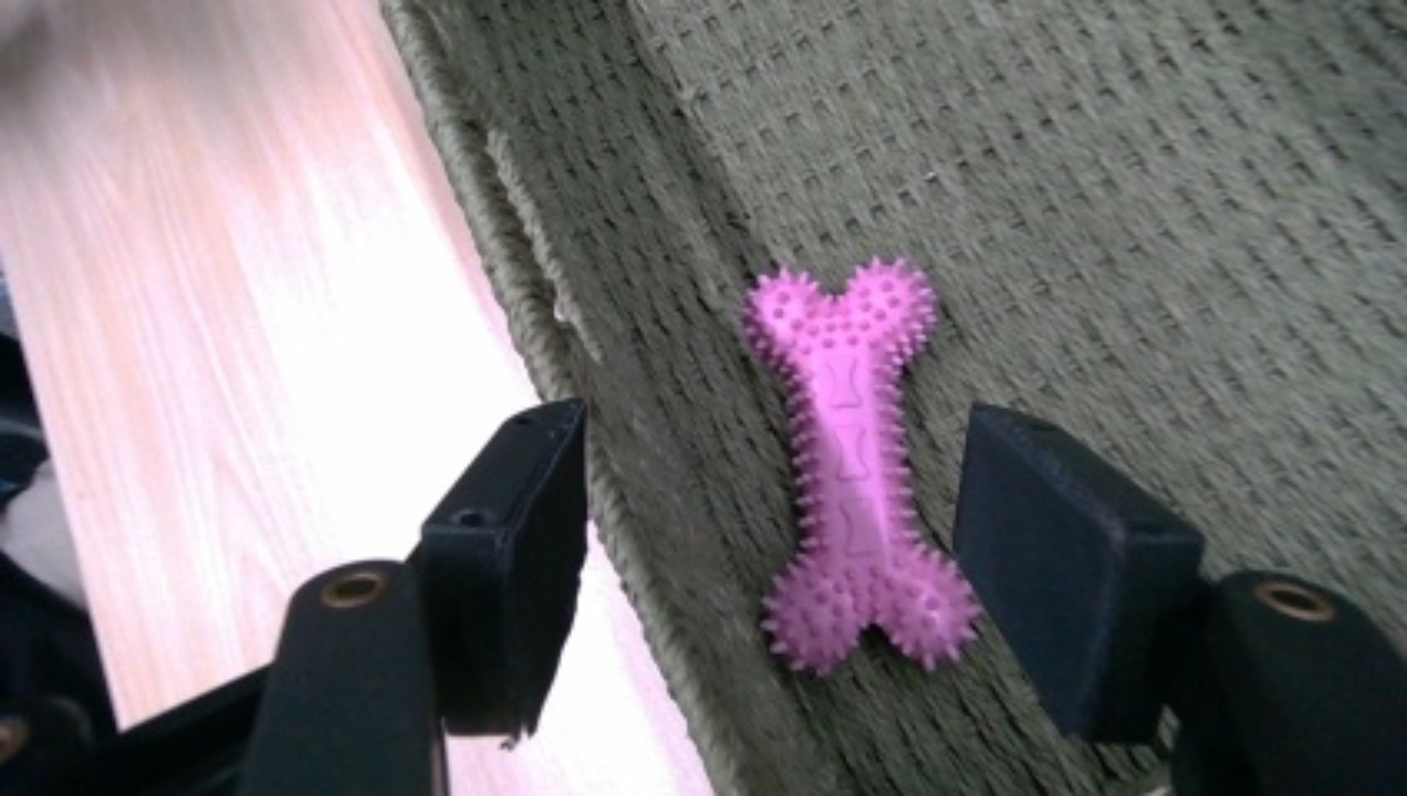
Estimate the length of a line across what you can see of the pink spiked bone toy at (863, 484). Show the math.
Real span ~ 9.7 cm
Edges: (849, 281), (873, 626)
Apparent span = sqrt((873 - 849)**2 + (626 - 281)**2) = 346 px
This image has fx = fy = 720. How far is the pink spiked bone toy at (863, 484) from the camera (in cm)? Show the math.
Distance = focal length * real span / apparent span = 720 * 9.7 / 346 = 20.2 cm
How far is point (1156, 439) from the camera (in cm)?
21.2
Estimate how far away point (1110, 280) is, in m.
0.224
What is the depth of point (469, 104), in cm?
15.0
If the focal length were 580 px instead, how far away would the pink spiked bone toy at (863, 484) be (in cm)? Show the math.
Distance = focal length * real span / apparent span = 580 * 9.7 / 346 = 16.3 cm
